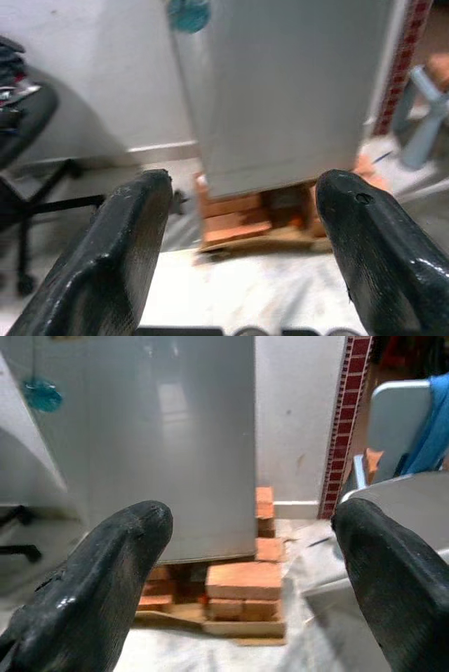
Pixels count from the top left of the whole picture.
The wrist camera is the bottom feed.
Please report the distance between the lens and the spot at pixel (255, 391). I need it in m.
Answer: About 0.561 metres.
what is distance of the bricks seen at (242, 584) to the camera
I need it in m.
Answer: About 0.781 metres.
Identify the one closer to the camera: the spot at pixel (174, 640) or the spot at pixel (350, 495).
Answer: The spot at pixel (350, 495).
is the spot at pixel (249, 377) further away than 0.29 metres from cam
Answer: Yes.
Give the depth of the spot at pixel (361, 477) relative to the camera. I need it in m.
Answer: About 0.971 metres.
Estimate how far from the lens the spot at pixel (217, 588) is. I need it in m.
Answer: About 0.793 metres.
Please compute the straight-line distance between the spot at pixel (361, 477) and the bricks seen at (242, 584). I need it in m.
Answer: About 0.554 metres.
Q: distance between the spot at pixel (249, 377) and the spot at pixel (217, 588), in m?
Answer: About 0.546 metres.
